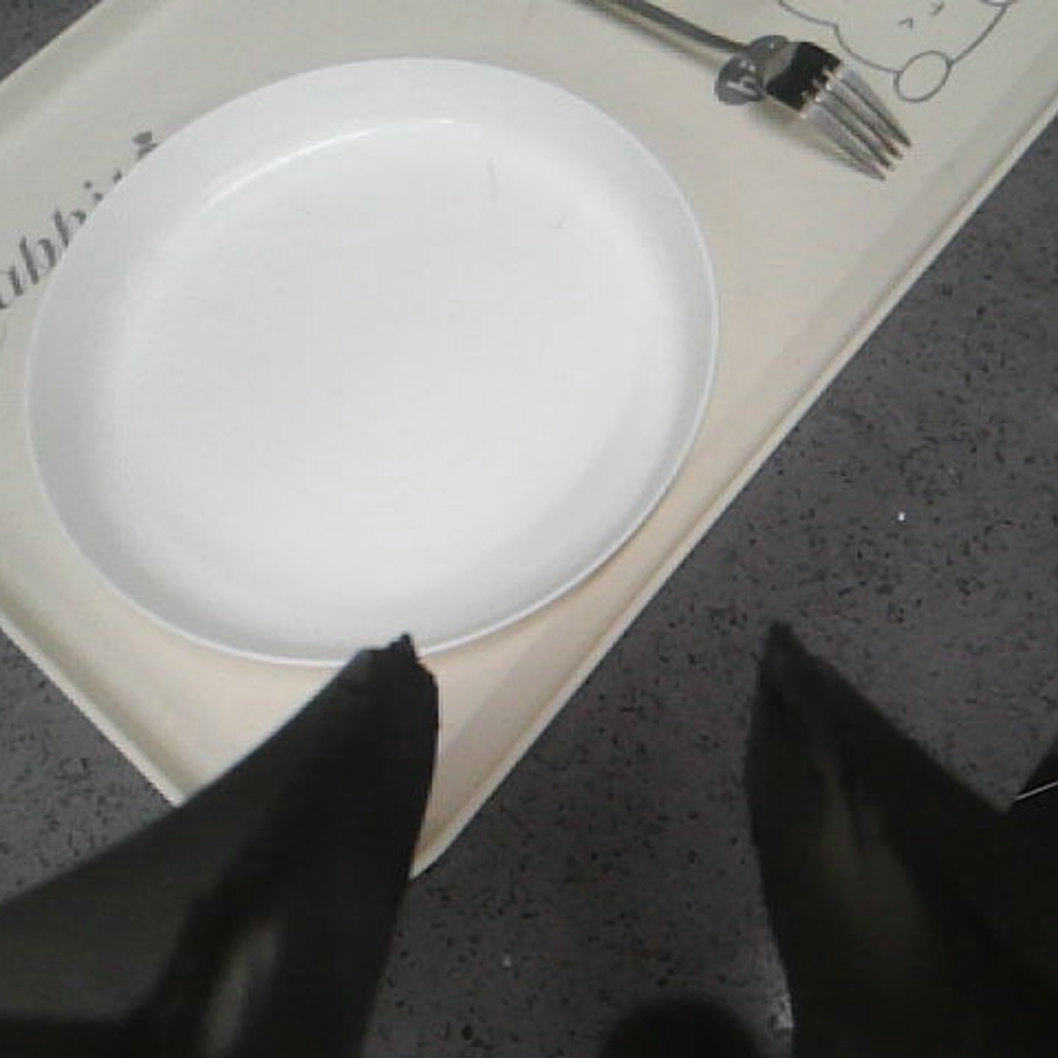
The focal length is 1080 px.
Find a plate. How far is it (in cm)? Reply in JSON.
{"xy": [375, 351], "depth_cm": 30.6}
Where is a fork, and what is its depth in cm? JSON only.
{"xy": [796, 76], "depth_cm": 32.6}
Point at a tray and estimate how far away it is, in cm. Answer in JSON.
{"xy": [816, 247], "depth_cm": 31.0}
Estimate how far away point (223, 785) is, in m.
0.086
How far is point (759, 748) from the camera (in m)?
0.117
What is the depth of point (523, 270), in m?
0.313
